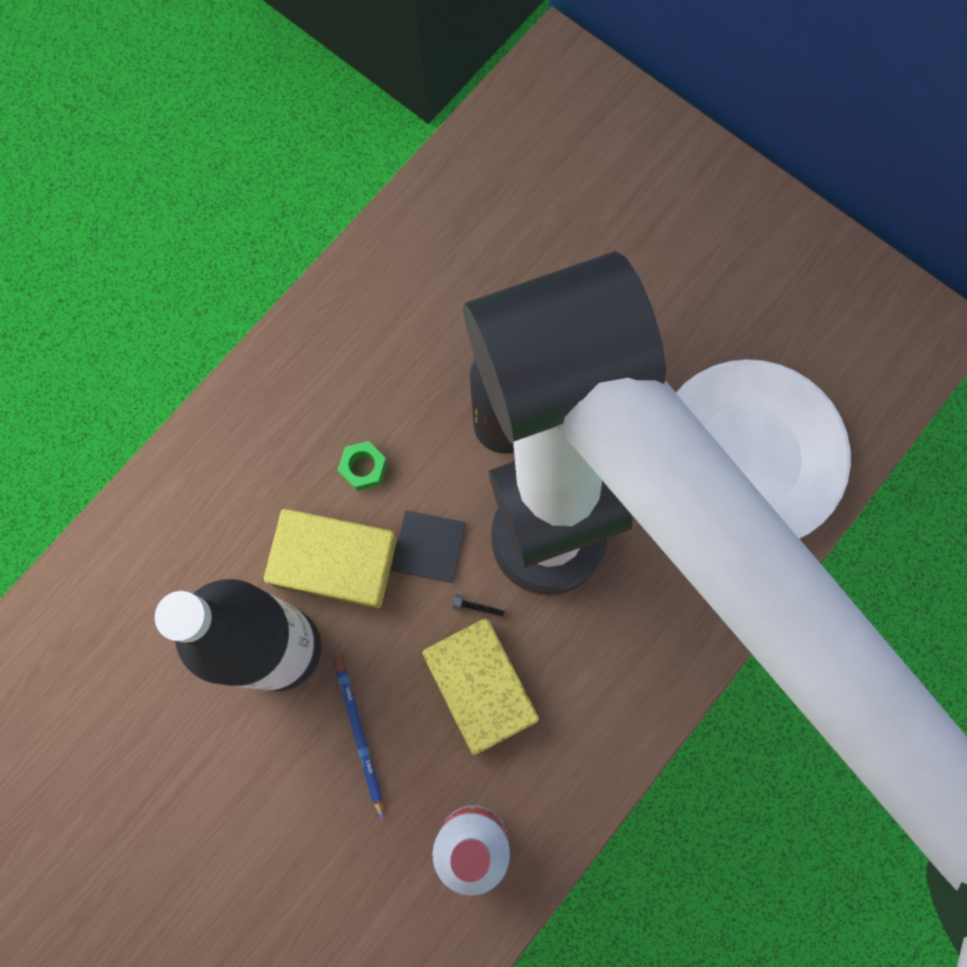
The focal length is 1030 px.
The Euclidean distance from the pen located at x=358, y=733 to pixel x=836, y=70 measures seventy centimetres.
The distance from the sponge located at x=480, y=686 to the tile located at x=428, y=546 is fourteen centimetres.
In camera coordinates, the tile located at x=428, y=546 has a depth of ninety-four centimetres.
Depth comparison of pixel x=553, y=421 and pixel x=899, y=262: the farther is pixel x=899, y=262.
